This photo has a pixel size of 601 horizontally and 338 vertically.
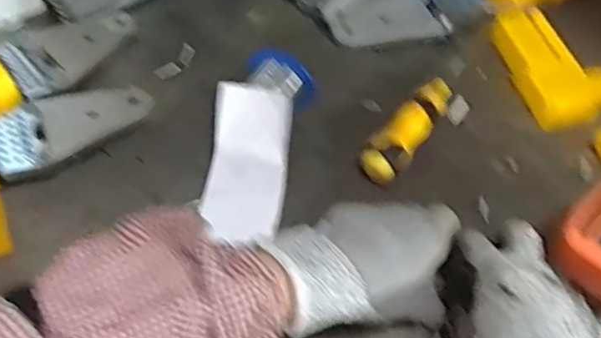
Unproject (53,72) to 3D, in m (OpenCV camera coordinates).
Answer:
(-0.224, -0.088, 0.520)

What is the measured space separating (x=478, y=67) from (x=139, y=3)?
332 millimetres

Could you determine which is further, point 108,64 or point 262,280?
point 108,64

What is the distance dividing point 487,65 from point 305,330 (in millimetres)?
343

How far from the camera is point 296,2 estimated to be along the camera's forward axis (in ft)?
1.99

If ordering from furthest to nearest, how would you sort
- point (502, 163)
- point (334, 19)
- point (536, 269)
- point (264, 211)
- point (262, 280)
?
point (334, 19), point (502, 163), point (264, 211), point (536, 269), point (262, 280)

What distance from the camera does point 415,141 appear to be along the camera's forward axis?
52.3 centimetres

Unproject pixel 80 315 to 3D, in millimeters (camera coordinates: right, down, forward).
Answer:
(-113, 75, 295)

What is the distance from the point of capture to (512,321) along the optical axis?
1.223ft

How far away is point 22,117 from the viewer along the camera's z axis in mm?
482

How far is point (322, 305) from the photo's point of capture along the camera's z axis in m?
0.35

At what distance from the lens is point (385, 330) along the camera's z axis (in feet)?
1.46

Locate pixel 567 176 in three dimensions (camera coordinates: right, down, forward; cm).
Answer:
(21.5, 0.6, 53.8)

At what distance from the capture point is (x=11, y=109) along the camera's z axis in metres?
0.49

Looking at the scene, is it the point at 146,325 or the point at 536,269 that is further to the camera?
the point at 536,269

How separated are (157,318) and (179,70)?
1.017 feet

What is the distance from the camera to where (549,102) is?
1.827ft

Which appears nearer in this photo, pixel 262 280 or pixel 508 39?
pixel 262 280

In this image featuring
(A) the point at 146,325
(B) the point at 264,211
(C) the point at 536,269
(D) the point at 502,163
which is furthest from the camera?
(D) the point at 502,163

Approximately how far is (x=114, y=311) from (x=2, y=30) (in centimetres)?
39.1

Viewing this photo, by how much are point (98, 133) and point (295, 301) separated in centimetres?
24.5

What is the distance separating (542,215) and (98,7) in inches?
17.11

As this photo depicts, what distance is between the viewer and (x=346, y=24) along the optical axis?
23.29 inches
